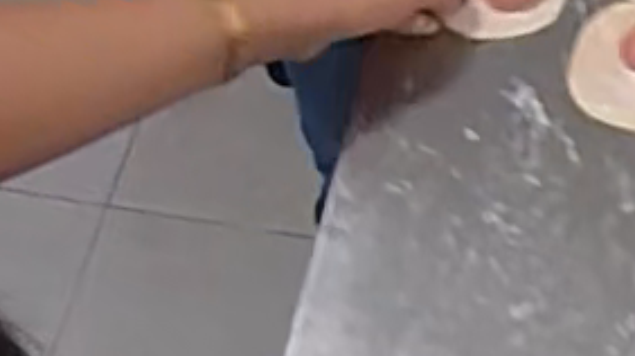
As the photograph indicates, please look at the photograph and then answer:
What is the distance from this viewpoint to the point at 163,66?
548mm

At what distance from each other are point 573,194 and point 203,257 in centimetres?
94.6

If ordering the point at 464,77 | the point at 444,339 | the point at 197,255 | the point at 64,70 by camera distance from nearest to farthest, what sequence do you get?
the point at 64,70 → the point at 444,339 → the point at 464,77 → the point at 197,255

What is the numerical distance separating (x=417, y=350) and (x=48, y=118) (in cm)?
19.8

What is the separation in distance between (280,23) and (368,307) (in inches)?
5.46

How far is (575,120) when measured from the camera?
65.8 centimetres

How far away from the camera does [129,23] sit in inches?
21.06

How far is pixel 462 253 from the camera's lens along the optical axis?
625 mm

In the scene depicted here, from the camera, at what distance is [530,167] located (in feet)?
2.121

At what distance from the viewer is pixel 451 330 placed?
606mm

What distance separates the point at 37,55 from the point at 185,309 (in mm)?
1022

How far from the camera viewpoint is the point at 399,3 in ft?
2.044

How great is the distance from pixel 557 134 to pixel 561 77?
0.035 m

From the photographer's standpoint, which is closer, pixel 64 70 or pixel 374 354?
pixel 64 70

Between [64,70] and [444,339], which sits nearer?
[64,70]

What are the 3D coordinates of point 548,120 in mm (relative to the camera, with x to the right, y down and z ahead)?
(116, -29, 656)

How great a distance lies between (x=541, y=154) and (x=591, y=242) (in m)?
0.054

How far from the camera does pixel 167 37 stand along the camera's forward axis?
0.543 metres

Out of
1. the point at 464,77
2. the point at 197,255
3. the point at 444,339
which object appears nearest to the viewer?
the point at 444,339

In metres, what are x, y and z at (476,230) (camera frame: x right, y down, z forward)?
(0.076, 0.025, 0.630)

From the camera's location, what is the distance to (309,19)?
1.943ft

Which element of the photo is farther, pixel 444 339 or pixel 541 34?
pixel 541 34

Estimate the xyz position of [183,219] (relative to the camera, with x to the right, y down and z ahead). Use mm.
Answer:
(-154, 48, 1557)
